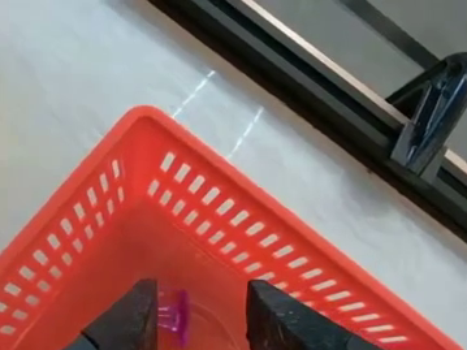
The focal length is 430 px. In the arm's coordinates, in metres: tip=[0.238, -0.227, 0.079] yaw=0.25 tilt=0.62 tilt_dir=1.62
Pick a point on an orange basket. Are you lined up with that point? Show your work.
Orange basket: at (155, 214)
Where the gripper would land if it went straight down: (170, 320)
Gap right in the image ≈ -0.008 m
Gap up in the image ≈ 0.047 m
Image right, in the arm's axes = (cos(yaw), sin(yaw)) = (cos(0.25), sin(0.25)) = (0.969, 0.247)
Image up, in the arm's axes = (-sin(yaw), cos(yaw)) = (-0.247, 0.969)
Move = gap right × image right + gap up × image up = -0.008 × (0.969, 0.247) + 0.047 × (-0.247, 0.969) = (-0.019, 0.044) m
Goal = tip + move = (0.238, -0.227) + (-0.019, 0.044) = (0.219, -0.183) m
Length of the move = √((-0.019)² + 0.044²) = 0.048 m
Lined up (within 0.02 m)? 0.048 ≥ 0.02, so no
